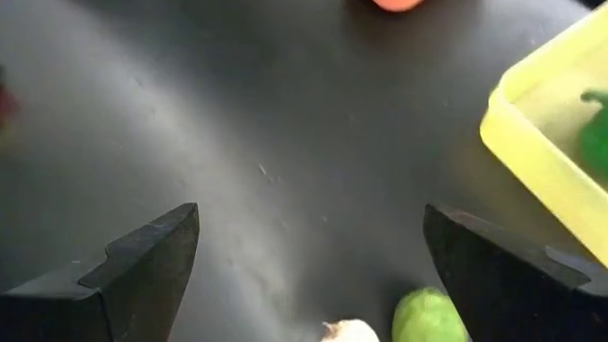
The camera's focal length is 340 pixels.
1. Suppose the planner mirrors the frame horizontally. Which side, left or right, holds the small green pepper located at x=602, y=133?
a: left
b: right
a: left
2. Going sideways from the left border of the picture to the white garlic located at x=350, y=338, would the path cross the small green pepper located at x=602, y=133's horizontal position?
a: no
b: yes
a: no
